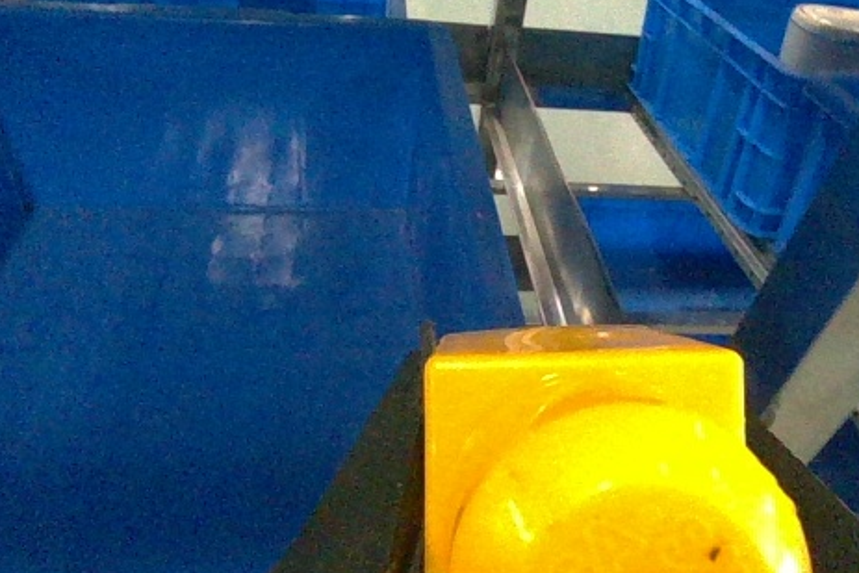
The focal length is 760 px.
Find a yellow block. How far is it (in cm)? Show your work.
Location: (594, 484)
Endpoints: (425, 483), (778, 483)
Size in the image = 778 - 425 = 353 px
Physical size ≈ 3.1 cm
Distance from the camera = focal length · physical size / size in the image = 760 · 3.1 / 353 = 6.7 cm
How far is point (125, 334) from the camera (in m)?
0.514
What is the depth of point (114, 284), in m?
0.549
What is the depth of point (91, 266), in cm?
56.3
